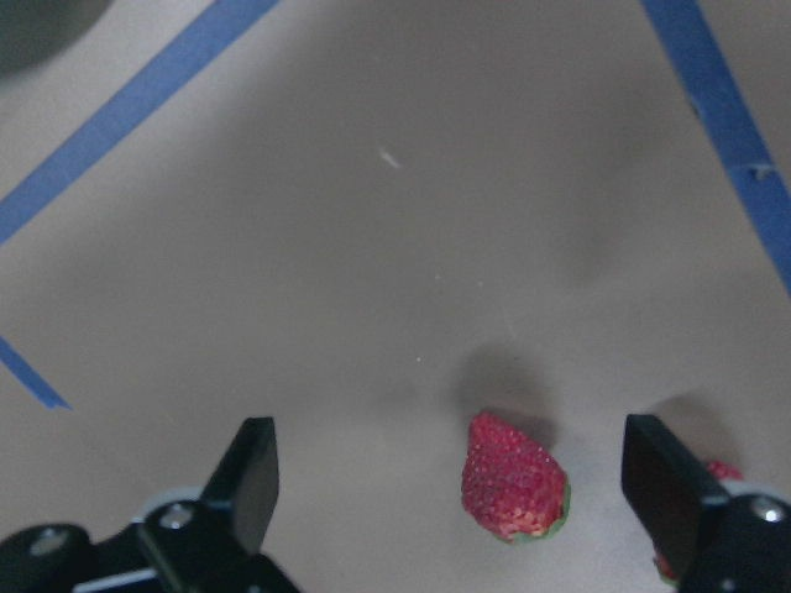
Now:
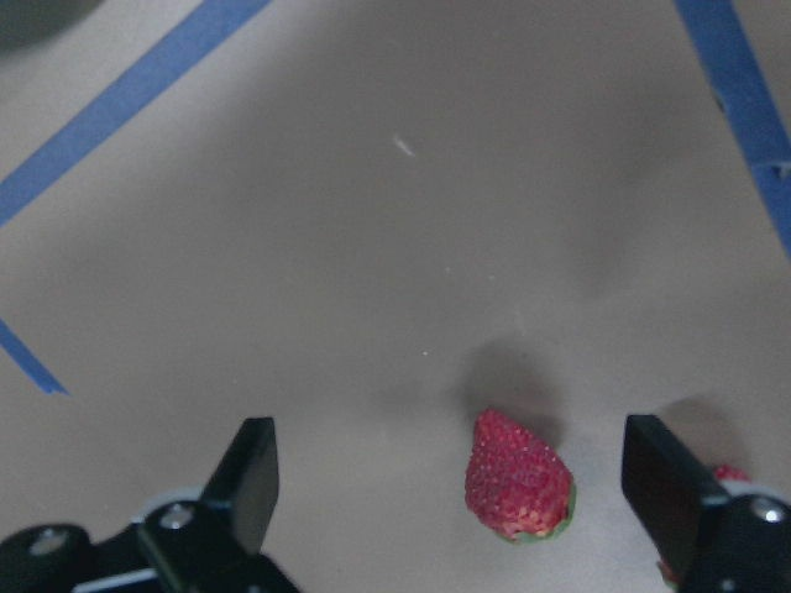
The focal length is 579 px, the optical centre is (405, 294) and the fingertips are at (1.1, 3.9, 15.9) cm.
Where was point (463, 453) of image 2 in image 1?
[458, 456]
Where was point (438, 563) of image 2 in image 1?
[437, 565]
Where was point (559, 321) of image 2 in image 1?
[546, 325]
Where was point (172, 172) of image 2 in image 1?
[164, 189]
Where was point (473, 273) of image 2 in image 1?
[462, 280]
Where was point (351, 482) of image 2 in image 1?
[352, 487]
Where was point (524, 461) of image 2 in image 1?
[518, 462]
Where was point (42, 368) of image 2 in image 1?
[44, 384]
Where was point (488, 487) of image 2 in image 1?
[484, 489]
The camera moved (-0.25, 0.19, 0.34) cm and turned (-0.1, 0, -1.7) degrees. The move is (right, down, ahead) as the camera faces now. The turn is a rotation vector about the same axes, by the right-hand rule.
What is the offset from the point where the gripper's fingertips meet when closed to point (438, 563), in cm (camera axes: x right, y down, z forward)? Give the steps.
In image 1: (437, 565)
Lens distortion: small
Corrected for the turn = (437, 565) rotated by (0.1, 0, 1.7) degrees = (429, 565)
Parallax in x = 429 − 438 = -9 px, too small to triangulate
Depth by eye ≈ 21.3 cm
Right of the camera = (x − centre x) × depth / focal length = (438 − 405) × 21.3 / 579 = 1.2 cm
Down from the camera = (y − centre y) × depth / focal length = (563 − 294) × 21.3 / 579 = 9.9 cm
Offset = (right, down, depth) − fingertips = (1.2, 9.9, 21.3) − (1.1, 3.9, 15.9) = (0.1, 6.0, 5.4) cm
Between the fingers? no
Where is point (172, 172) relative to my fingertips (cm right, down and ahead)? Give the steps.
In image 1: (164, 189)
Lens distortion: small
Corrected for the turn = (164, 189) rotated by (0.1, 0, 1.7) degrees = (167, 181)
Parallax in y = 181 − 172 = 9 px, too small to triangulate
Depth by eye ≈ 16.4 cm
Right of the camera = (x − centre x) × depth / focal length = (172 − 405) × 16.4 / 579 = -6.6 cm
Down from the camera = (y − centre y) × depth / focal length = (172 − 294) × 16.4 / 579 = -3.5 cm
Offset = (right, down, depth) − fingertips = (-6.6, -3.5, 16.4) − (1.1, 3.9, 15.9) = (-7.7, -7.4, 0.5) cm
Between the fingers? no
